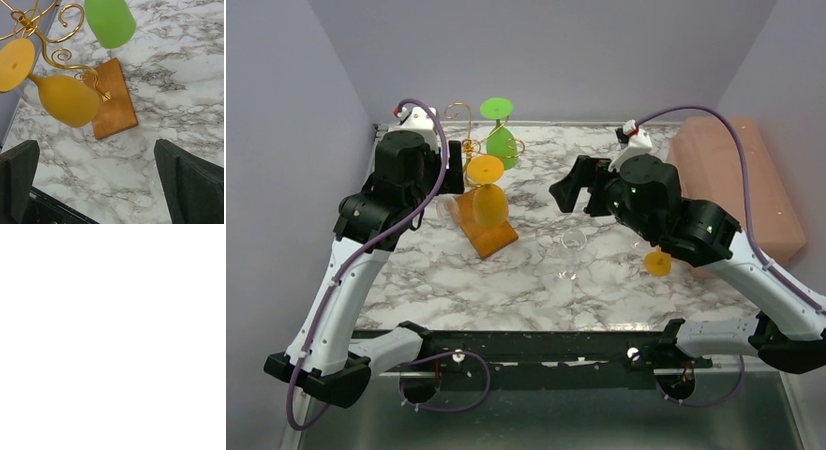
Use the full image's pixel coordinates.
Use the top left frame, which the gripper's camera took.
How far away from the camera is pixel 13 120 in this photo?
0.75 meters

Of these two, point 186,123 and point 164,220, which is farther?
point 186,123

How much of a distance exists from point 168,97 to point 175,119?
62 millimetres

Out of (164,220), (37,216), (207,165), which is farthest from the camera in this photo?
(37,216)

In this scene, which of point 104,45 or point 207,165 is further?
point 104,45

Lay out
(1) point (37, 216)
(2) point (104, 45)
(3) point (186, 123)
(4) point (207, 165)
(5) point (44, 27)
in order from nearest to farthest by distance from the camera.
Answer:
(4) point (207, 165) < (2) point (104, 45) < (3) point (186, 123) < (1) point (37, 216) < (5) point (44, 27)

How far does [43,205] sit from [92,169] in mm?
181

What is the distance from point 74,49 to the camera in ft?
2.33

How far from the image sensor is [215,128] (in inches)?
18.12

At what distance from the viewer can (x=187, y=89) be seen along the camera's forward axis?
51.2cm

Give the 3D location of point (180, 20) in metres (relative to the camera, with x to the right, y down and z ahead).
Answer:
(0.186, -0.250, 0.578)

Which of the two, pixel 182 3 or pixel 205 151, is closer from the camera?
pixel 205 151

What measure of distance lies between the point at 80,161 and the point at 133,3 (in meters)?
0.52

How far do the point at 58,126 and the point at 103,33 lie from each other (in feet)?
1.16

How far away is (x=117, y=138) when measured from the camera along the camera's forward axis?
0.55 m

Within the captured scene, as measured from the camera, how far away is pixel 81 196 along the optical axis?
540mm

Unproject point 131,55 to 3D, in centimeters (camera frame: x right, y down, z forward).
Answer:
(5.8, -16.5, 60.8)

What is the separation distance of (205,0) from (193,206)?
0.62 metres

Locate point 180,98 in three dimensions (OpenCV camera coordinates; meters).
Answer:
(0.166, -0.032, 0.513)

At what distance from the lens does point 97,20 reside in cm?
36.2

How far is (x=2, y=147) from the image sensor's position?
72.1 centimetres

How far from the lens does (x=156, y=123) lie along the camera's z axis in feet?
1.70

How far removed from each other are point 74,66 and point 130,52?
23.6cm
